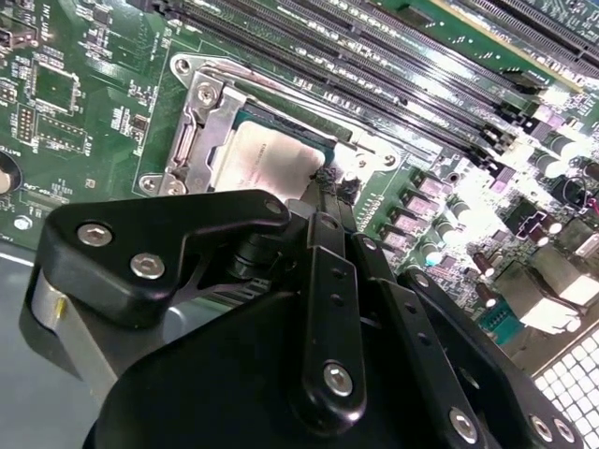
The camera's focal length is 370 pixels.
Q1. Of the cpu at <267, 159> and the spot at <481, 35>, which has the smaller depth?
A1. The spot at <481, 35> is nearer the lens.

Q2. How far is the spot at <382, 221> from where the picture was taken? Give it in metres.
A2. Estimated at 0.181 m.

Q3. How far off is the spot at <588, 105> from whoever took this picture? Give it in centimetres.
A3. It's about 15.3 cm away.

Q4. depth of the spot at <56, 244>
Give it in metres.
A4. 0.067 m from the camera.

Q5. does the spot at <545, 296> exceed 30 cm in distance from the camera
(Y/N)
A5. N

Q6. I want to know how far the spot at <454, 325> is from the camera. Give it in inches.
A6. The spot at <454, 325> sits about 4.1 in away.

